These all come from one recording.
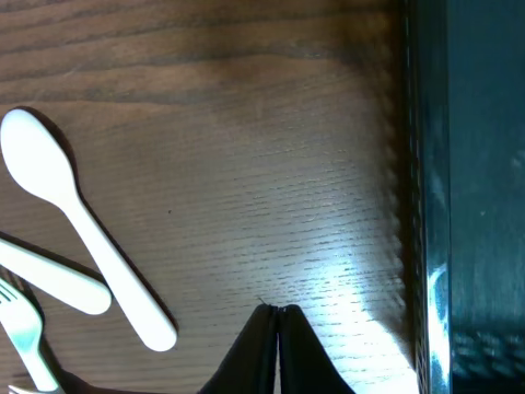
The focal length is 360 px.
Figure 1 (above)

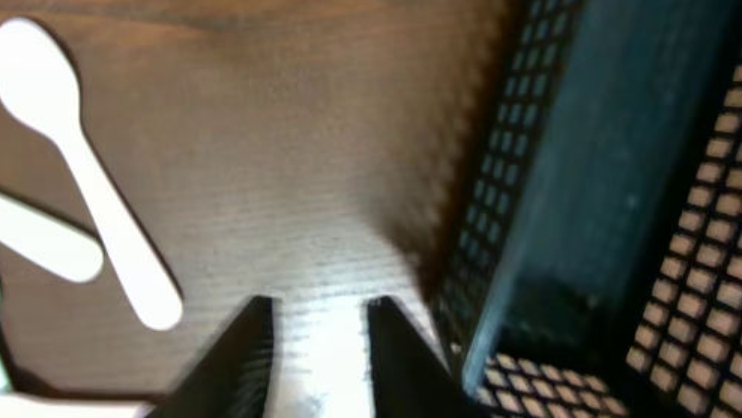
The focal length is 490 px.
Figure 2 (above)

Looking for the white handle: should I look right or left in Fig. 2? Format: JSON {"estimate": "left"}
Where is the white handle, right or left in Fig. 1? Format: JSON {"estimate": "left"}
